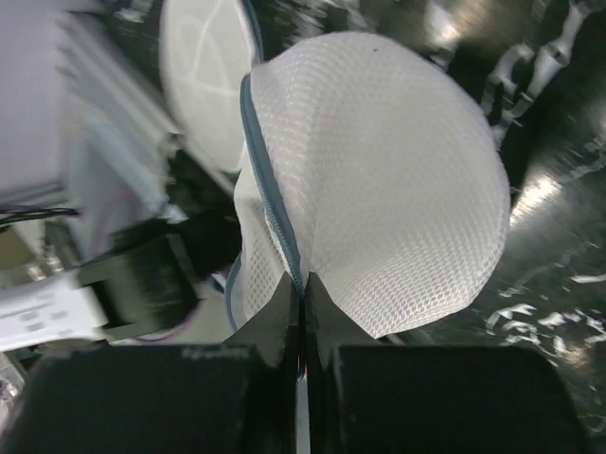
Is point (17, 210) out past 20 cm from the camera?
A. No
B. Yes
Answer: B. Yes
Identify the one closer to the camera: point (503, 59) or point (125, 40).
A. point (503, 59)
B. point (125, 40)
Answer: A. point (503, 59)
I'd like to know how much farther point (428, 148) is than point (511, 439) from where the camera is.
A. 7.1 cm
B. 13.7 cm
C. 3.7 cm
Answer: B. 13.7 cm
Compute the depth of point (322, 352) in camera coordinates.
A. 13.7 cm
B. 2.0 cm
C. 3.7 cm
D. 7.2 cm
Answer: D. 7.2 cm
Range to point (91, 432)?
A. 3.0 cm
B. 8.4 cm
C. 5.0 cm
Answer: A. 3.0 cm
